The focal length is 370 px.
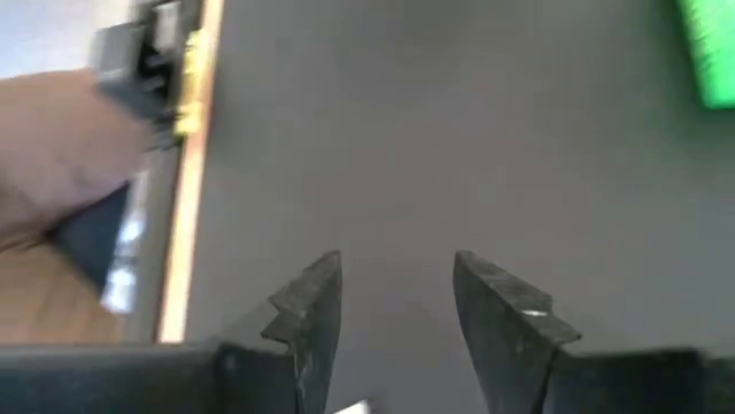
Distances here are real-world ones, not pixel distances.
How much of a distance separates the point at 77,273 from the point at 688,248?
73.7 cm

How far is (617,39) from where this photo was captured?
0.798 feet

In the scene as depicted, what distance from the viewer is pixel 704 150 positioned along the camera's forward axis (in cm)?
21.6

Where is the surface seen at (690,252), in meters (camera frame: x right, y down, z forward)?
(0.177, 0.026, 0.202)

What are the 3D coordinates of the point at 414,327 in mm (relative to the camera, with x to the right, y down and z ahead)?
(27, 69, 213)

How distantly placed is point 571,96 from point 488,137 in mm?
59

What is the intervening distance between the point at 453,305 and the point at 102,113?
26.02 inches

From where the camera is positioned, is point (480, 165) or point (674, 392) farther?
point (480, 165)

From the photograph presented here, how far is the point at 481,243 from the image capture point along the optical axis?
0.220m

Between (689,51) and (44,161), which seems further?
(44,161)

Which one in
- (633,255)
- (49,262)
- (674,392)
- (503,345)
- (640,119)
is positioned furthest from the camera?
(49,262)

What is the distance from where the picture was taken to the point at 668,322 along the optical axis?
195 mm

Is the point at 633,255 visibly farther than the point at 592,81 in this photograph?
No

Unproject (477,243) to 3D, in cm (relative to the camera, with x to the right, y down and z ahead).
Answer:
(6.5, 2.3, 22.0)

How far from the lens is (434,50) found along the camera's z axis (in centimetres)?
26.1

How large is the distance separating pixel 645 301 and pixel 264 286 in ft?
0.708

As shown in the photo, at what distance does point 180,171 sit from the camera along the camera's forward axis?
26.4 centimetres

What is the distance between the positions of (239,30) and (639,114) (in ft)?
0.939

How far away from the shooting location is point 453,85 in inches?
9.89

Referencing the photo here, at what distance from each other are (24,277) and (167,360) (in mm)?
672

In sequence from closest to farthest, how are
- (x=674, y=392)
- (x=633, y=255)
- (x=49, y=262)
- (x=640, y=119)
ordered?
(x=674, y=392) < (x=633, y=255) < (x=640, y=119) < (x=49, y=262)

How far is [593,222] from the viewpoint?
0.214 meters

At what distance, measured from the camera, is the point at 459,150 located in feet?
0.781
